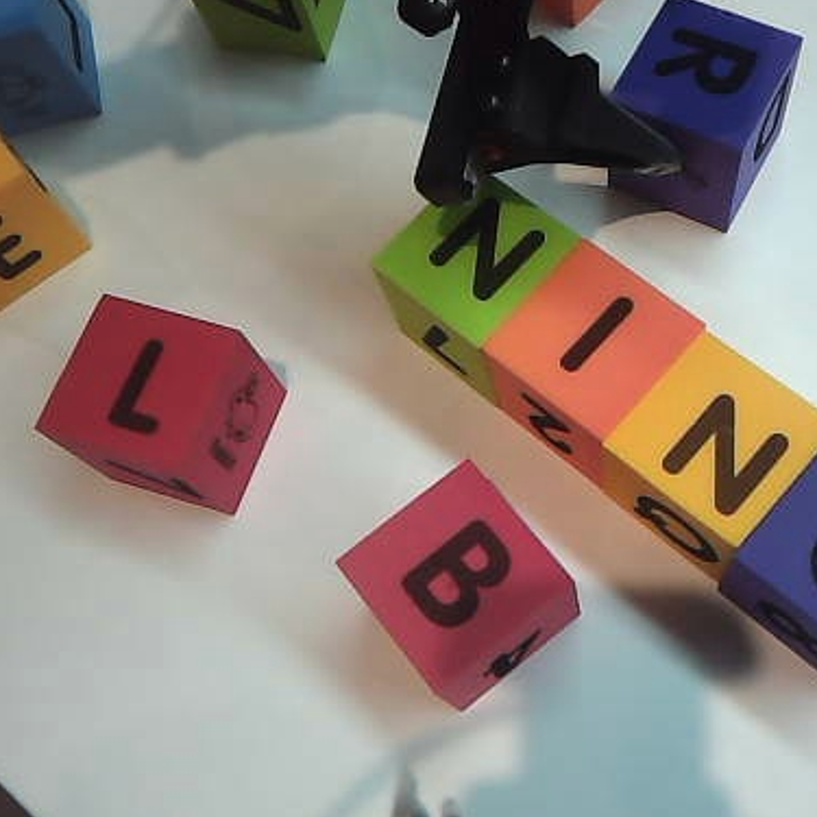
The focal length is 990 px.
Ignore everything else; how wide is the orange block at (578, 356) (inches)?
About 1.9 inches.
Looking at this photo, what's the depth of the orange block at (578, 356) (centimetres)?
Approximately 30.7 centimetres.
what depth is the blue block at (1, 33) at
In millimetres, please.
The camera is 372 millimetres from the blue block at (1, 33).
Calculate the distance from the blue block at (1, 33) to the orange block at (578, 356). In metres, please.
0.256 metres or so.
